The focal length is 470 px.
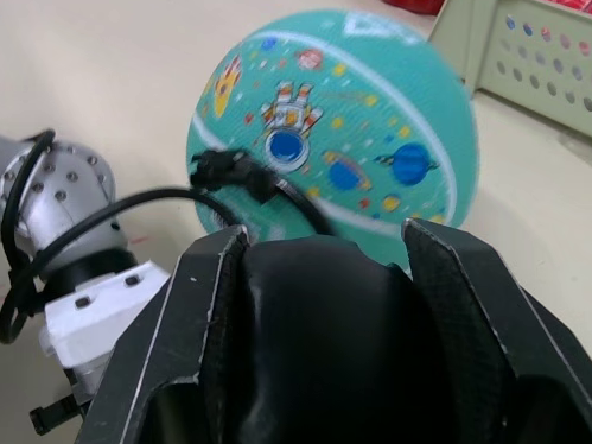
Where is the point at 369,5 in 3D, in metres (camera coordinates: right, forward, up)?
(0.108, 0.667, 0.315)

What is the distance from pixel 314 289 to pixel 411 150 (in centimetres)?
15.9

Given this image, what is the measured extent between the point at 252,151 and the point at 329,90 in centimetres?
4.6

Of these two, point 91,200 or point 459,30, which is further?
point 459,30

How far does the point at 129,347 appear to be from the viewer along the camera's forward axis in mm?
63

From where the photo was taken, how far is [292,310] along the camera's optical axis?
0.074 m

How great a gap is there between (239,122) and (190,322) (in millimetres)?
173

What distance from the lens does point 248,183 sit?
0.200m

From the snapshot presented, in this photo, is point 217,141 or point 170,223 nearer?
point 217,141

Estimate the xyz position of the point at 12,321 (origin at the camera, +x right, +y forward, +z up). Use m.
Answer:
(-0.139, 0.224, -0.049)

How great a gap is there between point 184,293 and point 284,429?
0.024 m

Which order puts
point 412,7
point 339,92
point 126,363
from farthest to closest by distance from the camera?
1. point 412,7
2. point 339,92
3. point 126,363

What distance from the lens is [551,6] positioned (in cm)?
42.0

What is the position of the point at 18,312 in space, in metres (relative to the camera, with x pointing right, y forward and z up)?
(-0.138, 0.227, -0.045)

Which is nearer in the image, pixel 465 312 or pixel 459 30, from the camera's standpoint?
pixel 465 312

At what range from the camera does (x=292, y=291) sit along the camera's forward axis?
2.99 inches

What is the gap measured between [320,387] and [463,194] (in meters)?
0.211

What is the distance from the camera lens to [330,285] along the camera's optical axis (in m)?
0.078

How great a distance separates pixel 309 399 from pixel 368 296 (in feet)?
0.065

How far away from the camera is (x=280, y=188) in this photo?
0.653 feet

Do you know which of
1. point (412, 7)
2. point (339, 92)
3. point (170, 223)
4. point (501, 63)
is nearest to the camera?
point (339, 92)

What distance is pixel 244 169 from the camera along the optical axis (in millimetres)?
201

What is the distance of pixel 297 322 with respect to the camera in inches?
2.85
